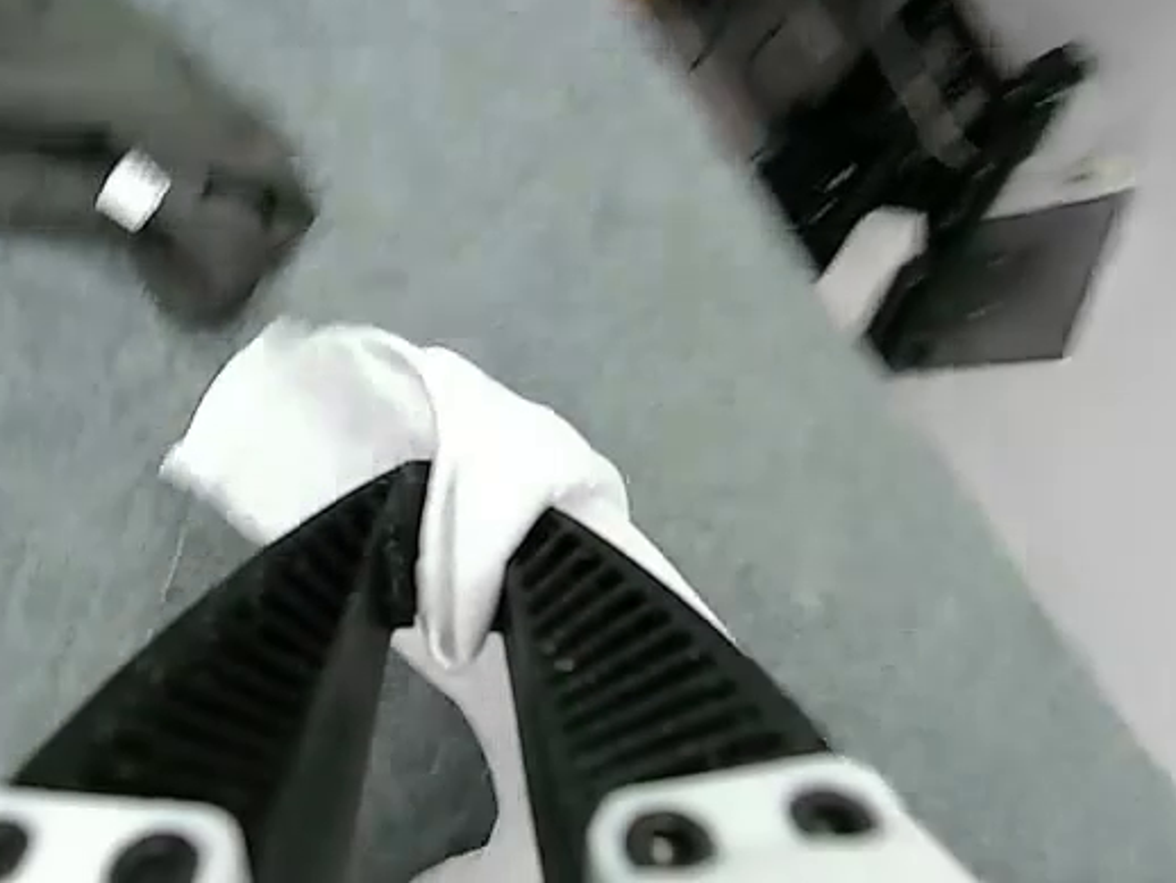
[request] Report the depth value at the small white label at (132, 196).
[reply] 314mm
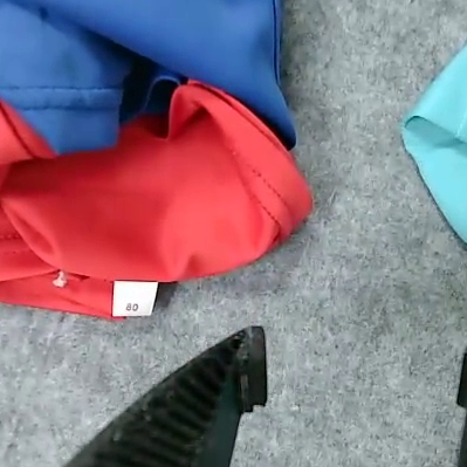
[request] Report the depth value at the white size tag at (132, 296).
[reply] 201mm
